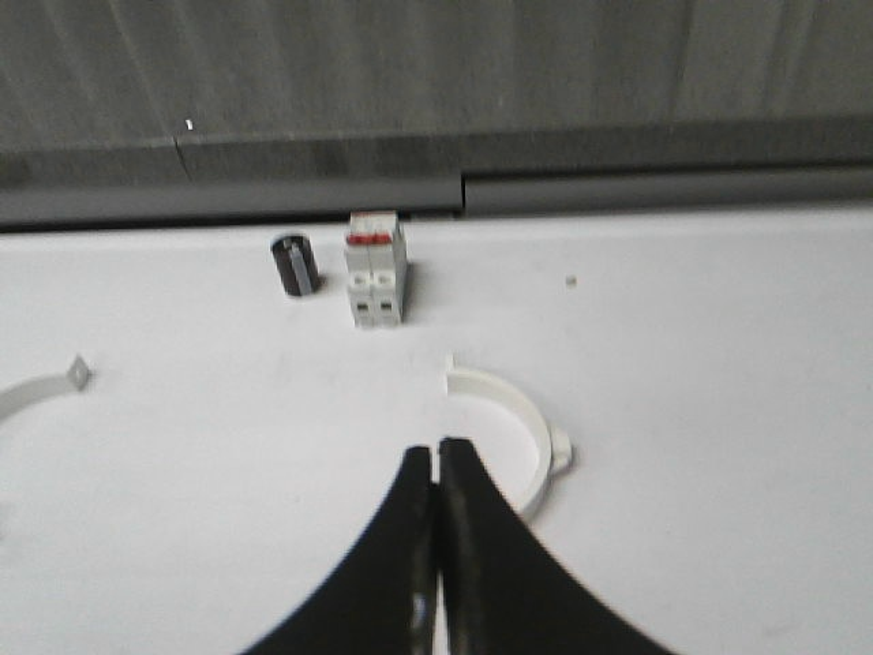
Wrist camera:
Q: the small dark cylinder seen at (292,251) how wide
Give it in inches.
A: 1.1in.
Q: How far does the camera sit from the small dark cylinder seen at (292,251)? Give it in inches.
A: 19.8in.
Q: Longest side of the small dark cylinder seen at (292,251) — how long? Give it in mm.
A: 48mm.
